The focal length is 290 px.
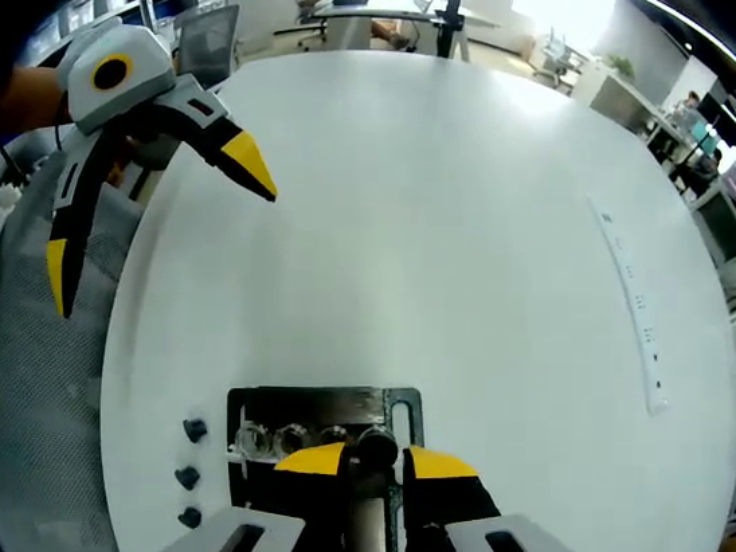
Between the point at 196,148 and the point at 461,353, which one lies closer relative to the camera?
the point at 196,148

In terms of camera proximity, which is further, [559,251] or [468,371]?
[559,251]

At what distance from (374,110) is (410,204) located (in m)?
0.187

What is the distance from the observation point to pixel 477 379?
195 mm

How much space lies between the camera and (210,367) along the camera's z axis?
187 mm

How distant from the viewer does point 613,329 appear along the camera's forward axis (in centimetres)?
22.1

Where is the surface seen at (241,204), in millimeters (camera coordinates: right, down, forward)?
(-126, -74, 261)

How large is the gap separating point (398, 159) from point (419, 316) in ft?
0.604

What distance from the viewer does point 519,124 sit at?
0.383 meters

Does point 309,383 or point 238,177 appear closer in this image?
point 238,177

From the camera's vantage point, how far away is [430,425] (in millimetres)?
178

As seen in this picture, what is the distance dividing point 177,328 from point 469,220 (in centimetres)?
28.5

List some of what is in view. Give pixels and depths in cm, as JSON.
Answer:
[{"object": "dark round stopper", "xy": [376, 446], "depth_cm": 11.2}]

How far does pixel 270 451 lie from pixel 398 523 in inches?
4.09

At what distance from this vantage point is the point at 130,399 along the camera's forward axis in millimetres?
166

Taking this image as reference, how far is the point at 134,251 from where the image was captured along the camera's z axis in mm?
234

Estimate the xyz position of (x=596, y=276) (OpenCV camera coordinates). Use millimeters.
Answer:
(262, -9, 251)

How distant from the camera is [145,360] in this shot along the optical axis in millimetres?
184
